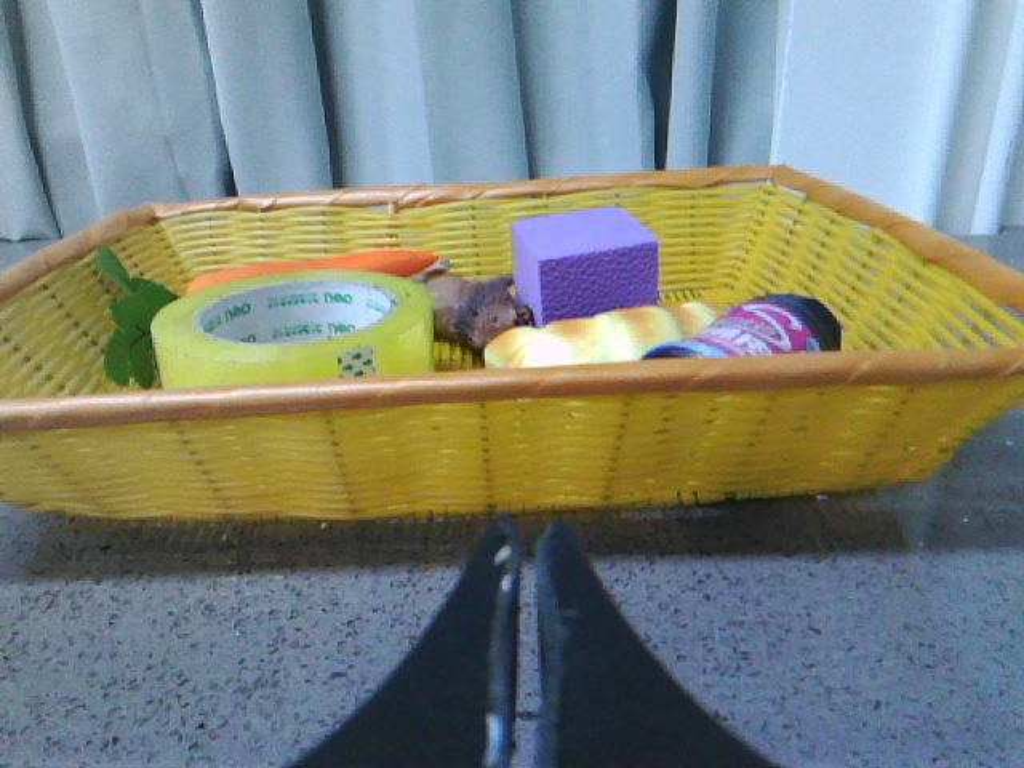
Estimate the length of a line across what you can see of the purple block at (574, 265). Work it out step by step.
True span ≈ 7.4 cm
Endpoints: (513, 274), (656, 253)
Apparent span = √((656 - 513)² + (274 - 253)²) = 145 px
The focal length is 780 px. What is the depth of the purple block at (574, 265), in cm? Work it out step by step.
Distance = focal length × true span / apparent span = 780 × 7.4 / 145 = 39.8 cm
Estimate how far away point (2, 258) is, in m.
0.631
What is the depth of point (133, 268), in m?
0.430
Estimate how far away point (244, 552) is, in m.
0.267
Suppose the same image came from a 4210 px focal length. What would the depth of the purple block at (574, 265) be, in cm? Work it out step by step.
Distance = focal length × true span / apparent span = 4210 × 7.4 / 145 = 214.9 cm
